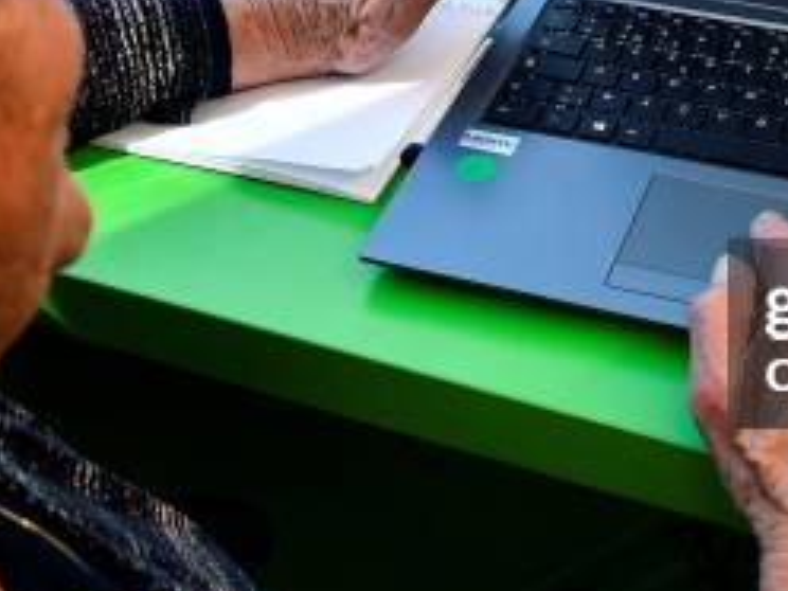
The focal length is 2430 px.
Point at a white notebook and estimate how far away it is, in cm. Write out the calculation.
Location: (335, 106)
Opposite edges: (109, 147), (503, 7)
Size in the image = √((503 − 109)² + (147 − 7)²) = 418 px
True size ≈ 18.9 cm
Depth = focal length × true size ÷ size in the image = 2430 × 18.9 ÷ 418 = 109.9 cm
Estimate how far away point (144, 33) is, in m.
1.088
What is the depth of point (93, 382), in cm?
123.4
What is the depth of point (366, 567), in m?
1.388
